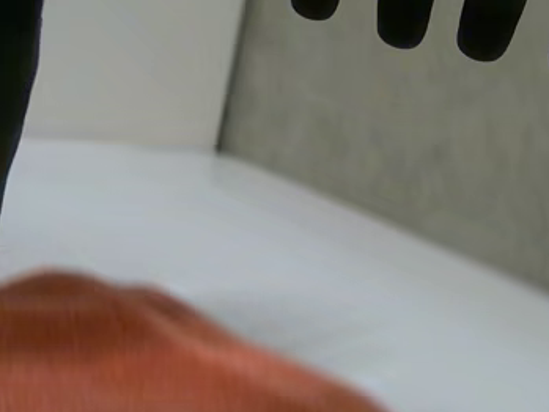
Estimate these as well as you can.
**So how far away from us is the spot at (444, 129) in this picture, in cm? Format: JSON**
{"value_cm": 71.7}

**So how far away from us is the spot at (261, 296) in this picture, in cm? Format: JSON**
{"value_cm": 45.2}

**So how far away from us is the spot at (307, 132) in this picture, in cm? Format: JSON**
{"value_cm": 85.8}

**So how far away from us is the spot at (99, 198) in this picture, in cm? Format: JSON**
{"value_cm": 59.1}

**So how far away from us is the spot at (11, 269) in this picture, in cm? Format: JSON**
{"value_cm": 40.6}

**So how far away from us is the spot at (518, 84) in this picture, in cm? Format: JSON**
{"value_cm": 65.9}

